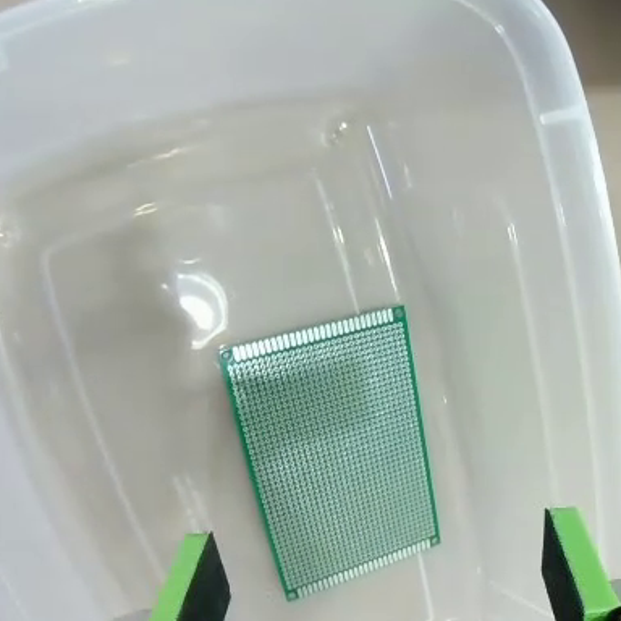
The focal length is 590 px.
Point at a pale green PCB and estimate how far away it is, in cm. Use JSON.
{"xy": [324, 395], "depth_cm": 24.6}
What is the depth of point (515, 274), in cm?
19.9
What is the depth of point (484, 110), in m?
0.18
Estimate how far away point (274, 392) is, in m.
0.24
